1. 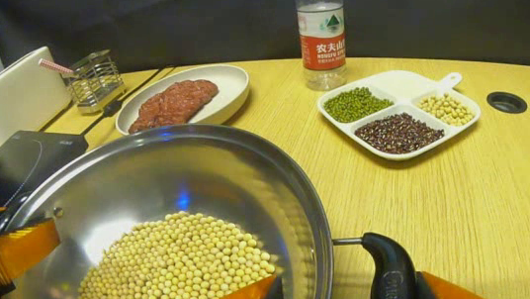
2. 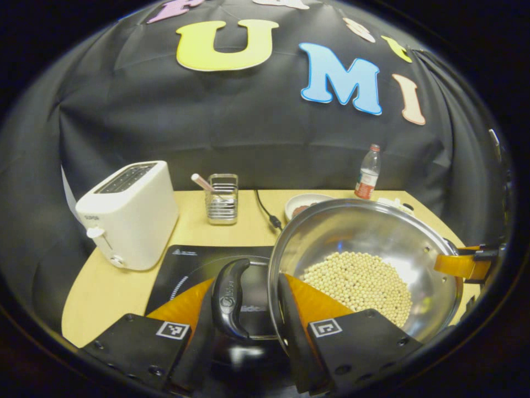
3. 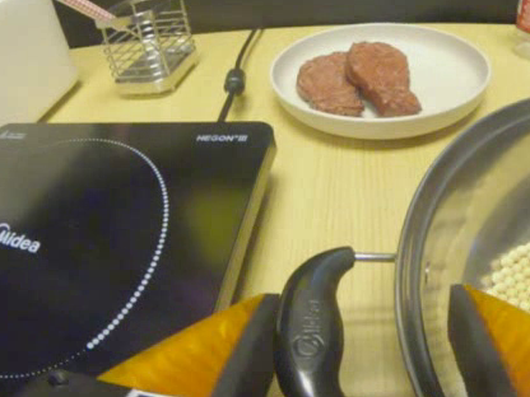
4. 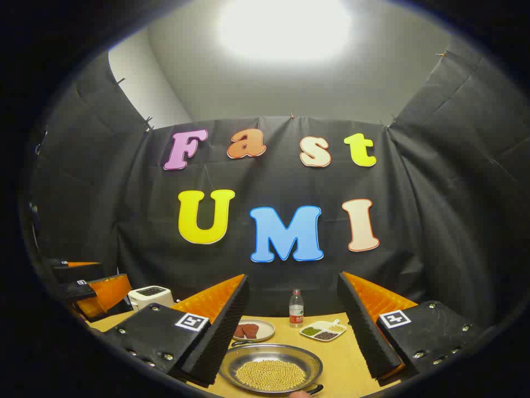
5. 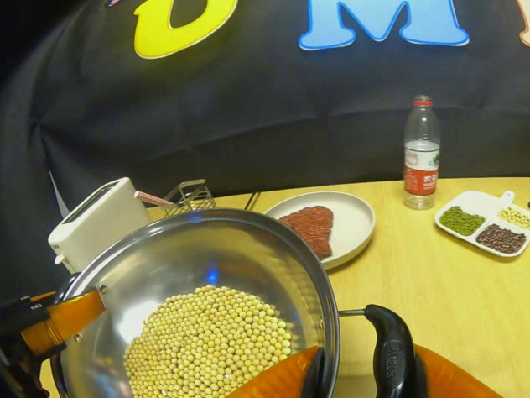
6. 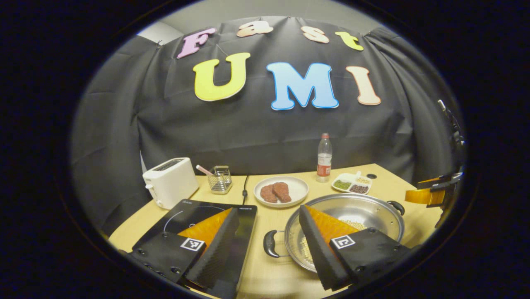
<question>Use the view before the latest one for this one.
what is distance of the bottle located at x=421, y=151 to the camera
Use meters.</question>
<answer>0.373 m</answer>
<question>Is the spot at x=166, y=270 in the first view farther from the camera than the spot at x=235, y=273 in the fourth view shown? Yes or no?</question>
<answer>No</answer>
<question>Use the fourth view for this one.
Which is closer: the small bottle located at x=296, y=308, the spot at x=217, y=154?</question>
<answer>The small bottle located at x=296, y=308</answer>
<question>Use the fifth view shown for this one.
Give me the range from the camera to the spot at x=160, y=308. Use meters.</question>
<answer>0.243 m</answer>
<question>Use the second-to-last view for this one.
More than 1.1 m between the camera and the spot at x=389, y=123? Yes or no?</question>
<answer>No</answer>
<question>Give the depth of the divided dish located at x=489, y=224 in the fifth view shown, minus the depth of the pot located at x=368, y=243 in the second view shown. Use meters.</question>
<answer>0.073 m</answer>
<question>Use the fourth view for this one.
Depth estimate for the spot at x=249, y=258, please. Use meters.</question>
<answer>0.799 m</answer>
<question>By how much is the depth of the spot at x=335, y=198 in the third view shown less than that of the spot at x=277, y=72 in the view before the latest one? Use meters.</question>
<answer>0.217 m</answer>
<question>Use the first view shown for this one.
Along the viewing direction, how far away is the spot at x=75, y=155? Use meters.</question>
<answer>0.359 m</answer>
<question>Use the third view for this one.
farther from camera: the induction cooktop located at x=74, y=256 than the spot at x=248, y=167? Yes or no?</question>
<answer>No</answer>
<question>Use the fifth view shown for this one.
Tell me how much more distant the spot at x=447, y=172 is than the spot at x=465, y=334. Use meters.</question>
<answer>0.286 m</answer>
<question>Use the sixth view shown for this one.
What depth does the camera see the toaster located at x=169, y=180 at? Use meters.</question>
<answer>0.385 m</answer>
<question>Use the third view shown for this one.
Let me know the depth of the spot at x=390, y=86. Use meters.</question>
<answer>0.327 m</answer>
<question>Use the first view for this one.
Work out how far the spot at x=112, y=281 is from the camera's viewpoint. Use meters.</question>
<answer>0.224 m</answer>
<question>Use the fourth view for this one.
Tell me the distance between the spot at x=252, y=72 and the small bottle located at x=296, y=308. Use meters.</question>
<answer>2.682 m</answer>
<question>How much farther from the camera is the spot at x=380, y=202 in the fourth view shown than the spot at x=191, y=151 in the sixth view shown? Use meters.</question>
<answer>0.110 m</answer>
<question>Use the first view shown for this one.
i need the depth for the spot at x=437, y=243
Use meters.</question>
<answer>0.195 m</answer>
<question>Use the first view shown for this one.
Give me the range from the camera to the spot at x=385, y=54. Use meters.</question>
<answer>0.470 m</answer>
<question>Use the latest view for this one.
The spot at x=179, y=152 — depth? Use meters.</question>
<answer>0.692 m</answer>
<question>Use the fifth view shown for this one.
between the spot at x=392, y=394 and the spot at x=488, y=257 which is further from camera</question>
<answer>The spot at x=488, y=257</answer>
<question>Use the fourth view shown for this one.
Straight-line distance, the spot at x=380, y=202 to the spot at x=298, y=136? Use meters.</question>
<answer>0.677 m</answer>
